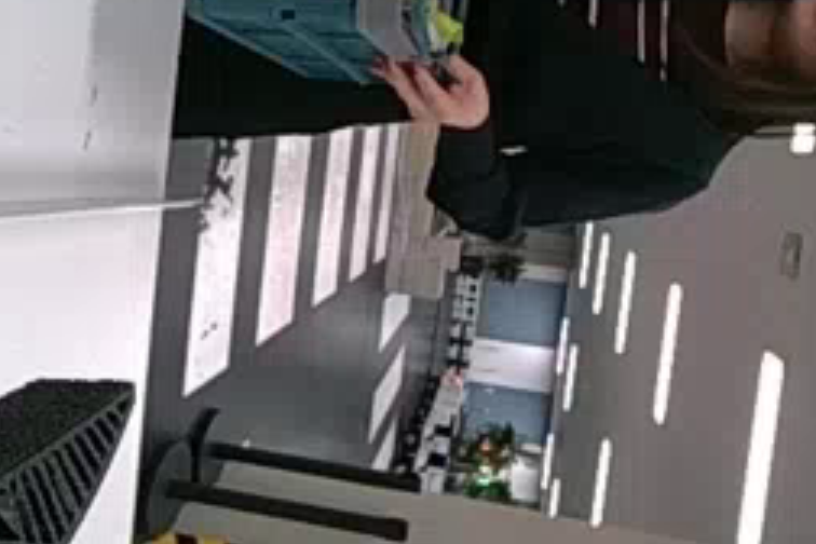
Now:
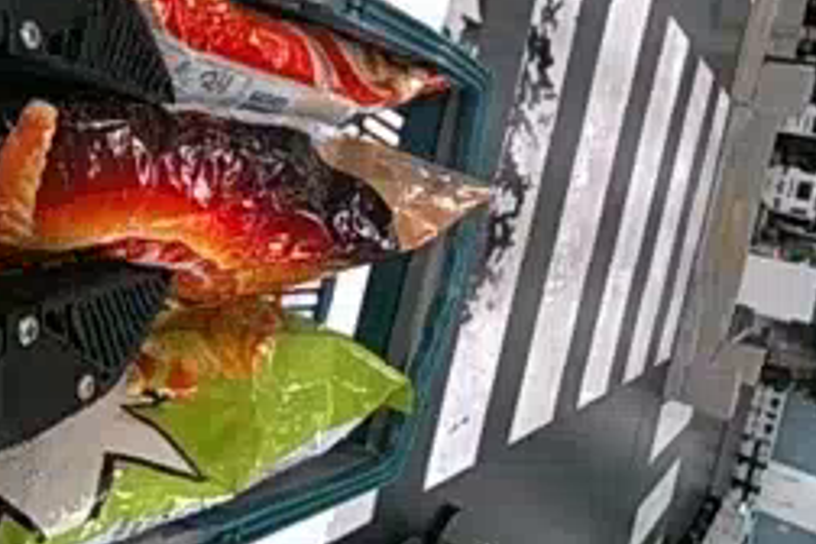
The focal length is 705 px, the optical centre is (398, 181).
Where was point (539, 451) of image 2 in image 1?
[283, 352]
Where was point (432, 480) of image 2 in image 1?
[190, 386]
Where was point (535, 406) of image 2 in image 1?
[276, 306]
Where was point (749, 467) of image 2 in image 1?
[459, 347]
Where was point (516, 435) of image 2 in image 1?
[262, 336]
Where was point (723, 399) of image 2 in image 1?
[433, 284]
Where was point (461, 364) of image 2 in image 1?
[204, 271]
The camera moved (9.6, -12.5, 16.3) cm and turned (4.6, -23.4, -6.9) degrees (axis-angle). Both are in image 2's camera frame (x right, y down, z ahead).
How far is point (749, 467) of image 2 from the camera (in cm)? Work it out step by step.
In image 1: (459, 347)
Lens distortion: small
Without the rotation = (459, 347) rotated by (-4.6, 23.4, 6.9) degrees = (754, 460)
Disparity in y = 460 - 467 = -7 px, too small to triangulate
Depth ≈ 1344.1 cm
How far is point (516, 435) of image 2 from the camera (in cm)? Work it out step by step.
In image 1: (262, 336)
Lens distortion: small
Without the rotation = (262, 336) rotated by (-4.6, 23.4, 6.9) degrees = (532, 397)
Disparity in y = 397 - 435 = -38 px
Pixels from centre = 397 - 181 = 216 px
Depth = (focal length · move down - pixels from centre · move ahead) / disparity = (705 · (-12.5) - 216 · 16.3) / (-38) = (-8812.5 - 3520.8) / (-38) = -12333.3 / (-38) = 324.6 cm
